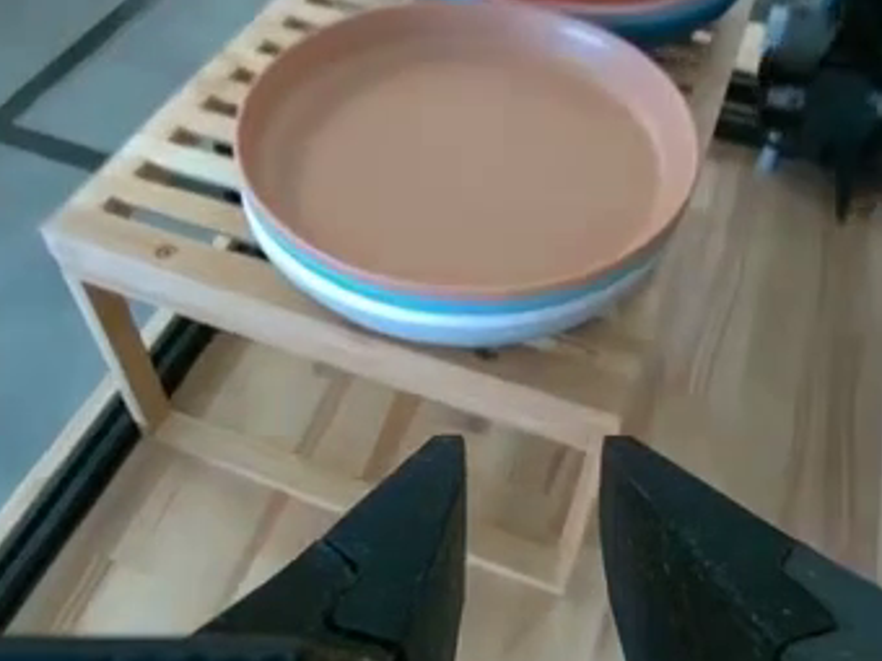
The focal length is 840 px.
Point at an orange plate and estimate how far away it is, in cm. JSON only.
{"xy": [470, 136], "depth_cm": 36.8}
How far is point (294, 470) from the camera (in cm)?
47.1
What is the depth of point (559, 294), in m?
0.29
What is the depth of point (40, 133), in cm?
201.3
